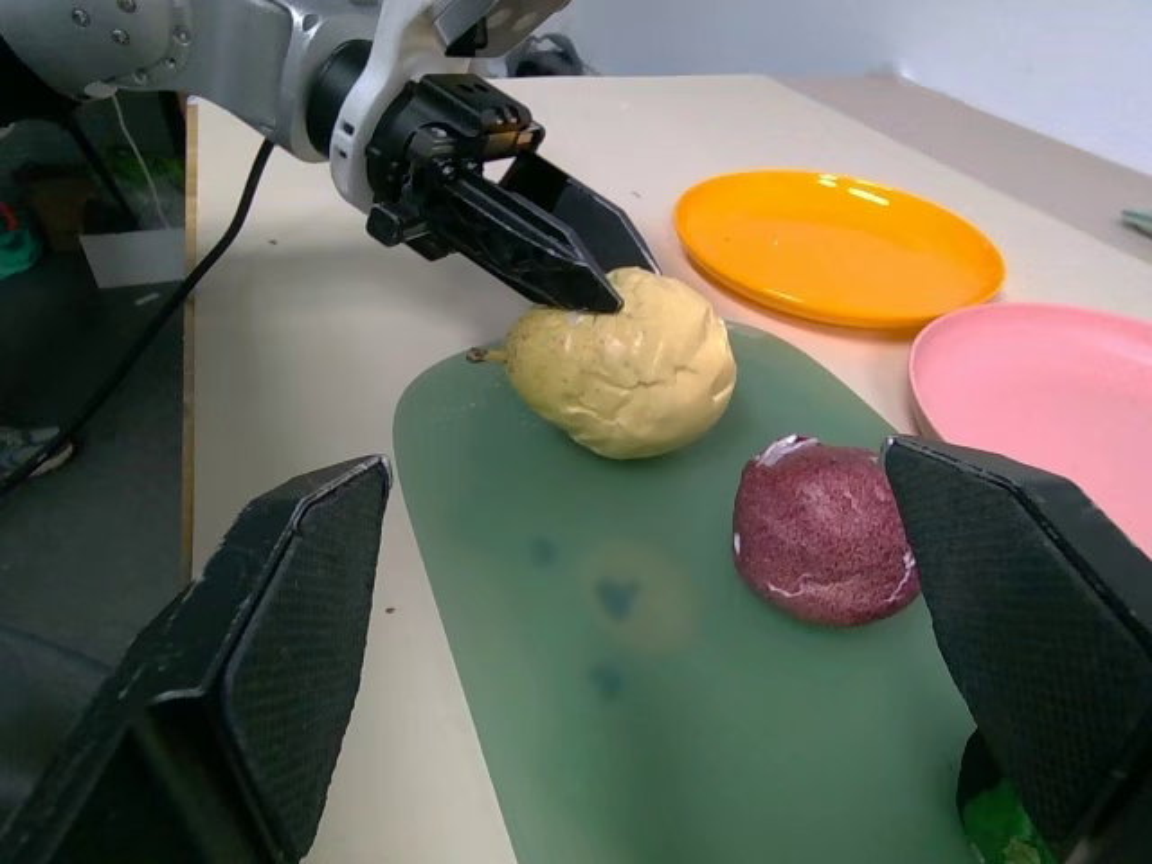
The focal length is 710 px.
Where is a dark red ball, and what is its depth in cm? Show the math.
Position in the image: (821, 548)
Endpoints: (784, 440), (846, 624)
Size in pixels = √((846 - 784)² + (624 - 440)²) = 194 px
True size ≈ 6.0 cm
Depth = focal length · true size / size in pixels = 710 · 6.0 / 194 = 22.0 cm
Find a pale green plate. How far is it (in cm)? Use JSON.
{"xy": [666, 720], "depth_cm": 20.7}
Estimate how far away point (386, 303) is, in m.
0.375
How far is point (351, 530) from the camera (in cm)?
8.4
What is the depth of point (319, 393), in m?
0.315
